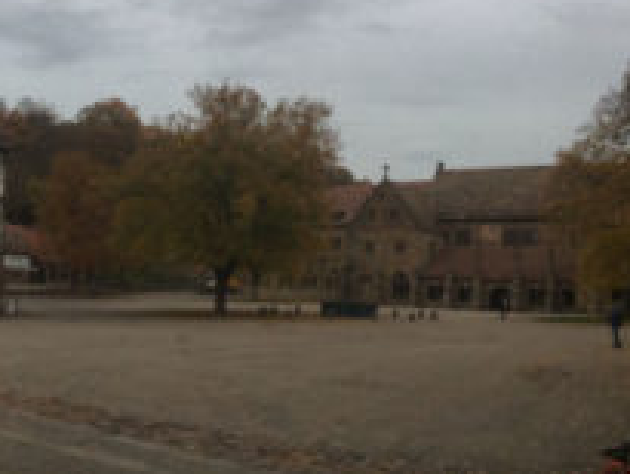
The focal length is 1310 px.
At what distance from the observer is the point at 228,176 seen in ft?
157

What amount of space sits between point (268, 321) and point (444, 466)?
3293 cm

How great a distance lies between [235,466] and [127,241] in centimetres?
3507

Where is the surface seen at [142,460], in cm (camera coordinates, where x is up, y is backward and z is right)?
(-236, -1395, -185)

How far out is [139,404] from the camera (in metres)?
18.7

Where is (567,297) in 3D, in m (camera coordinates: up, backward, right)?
(-3.09, -74.19, 11.89)

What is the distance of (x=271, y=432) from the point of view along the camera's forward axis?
1640 cm

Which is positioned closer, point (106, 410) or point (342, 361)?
point (106, 410)

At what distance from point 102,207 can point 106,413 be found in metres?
47.6

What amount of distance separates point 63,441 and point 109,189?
1353 inches

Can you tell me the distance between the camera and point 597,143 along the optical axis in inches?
1983

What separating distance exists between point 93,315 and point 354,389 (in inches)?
1123

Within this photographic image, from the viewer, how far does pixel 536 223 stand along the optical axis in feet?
253

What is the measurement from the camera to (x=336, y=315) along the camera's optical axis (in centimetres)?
5301

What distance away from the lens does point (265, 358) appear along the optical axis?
27.4 m

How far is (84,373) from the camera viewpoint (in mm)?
22854

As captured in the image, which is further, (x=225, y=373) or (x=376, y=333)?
(x=376, y=333)

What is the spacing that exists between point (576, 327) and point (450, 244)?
3267 cm

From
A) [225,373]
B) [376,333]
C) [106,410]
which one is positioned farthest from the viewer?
[376,333]

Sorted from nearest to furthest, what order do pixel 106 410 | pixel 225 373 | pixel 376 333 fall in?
pixel 106 410, pixel 225 373, pixel 376 333

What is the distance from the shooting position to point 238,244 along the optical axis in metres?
47.3

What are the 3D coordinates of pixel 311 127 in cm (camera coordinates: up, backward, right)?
(398, -4973, -48)
